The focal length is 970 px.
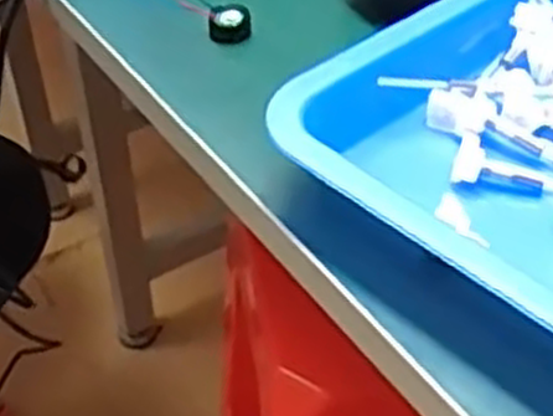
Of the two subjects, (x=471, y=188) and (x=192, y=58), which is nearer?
(x=471, y=188)

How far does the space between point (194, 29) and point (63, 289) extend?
1.017 meters

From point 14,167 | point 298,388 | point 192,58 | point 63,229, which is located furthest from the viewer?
point 63,229

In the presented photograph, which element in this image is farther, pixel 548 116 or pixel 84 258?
pixel 84 258

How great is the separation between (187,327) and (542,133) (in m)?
1.013

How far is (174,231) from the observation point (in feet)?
4.161

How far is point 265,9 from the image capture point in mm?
505

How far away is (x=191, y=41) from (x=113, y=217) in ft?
2.464

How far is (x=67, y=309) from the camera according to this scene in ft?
4.616

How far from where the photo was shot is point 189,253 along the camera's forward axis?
1302 millimetres

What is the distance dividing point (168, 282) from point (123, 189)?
0.166 m

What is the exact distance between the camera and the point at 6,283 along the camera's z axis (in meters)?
0.903

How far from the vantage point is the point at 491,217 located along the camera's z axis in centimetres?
37.9

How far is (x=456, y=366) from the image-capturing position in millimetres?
322

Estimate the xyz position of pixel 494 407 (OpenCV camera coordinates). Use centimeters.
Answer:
(6.8, 6.3, 30.9)

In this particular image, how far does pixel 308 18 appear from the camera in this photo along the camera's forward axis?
503 mm

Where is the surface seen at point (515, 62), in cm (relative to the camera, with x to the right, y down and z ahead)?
(10.7, -6.5, 43.1)

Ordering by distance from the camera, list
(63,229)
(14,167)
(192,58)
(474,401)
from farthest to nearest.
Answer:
(63,229)
(14,167)
(192,58)
(474,401)

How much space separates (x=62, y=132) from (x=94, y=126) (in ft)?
1.105

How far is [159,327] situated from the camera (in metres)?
1.355

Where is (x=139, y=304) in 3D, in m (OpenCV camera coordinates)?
(-0.183, 0.128, 1.311)

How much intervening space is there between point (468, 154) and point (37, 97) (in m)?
1.131
